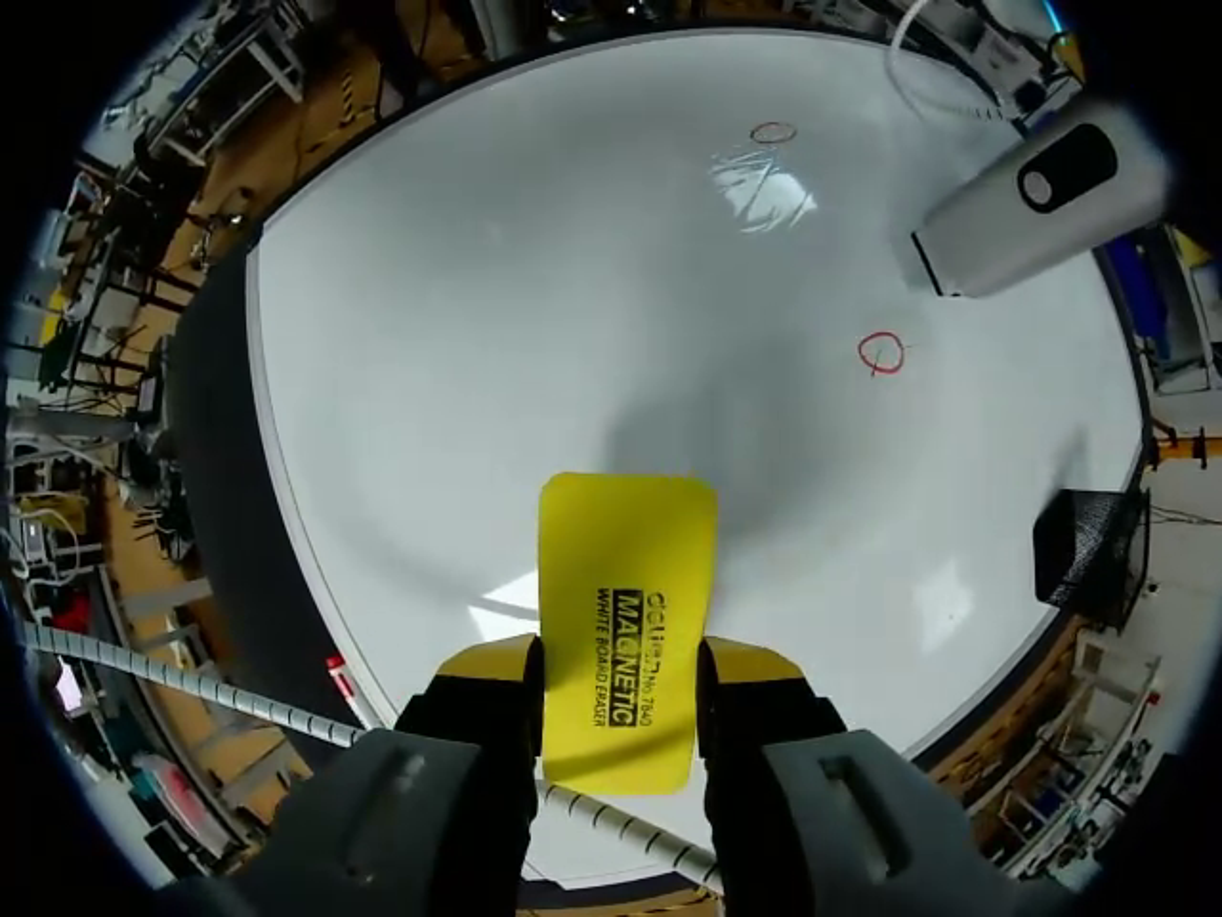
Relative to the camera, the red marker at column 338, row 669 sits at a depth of 18.0 cm.
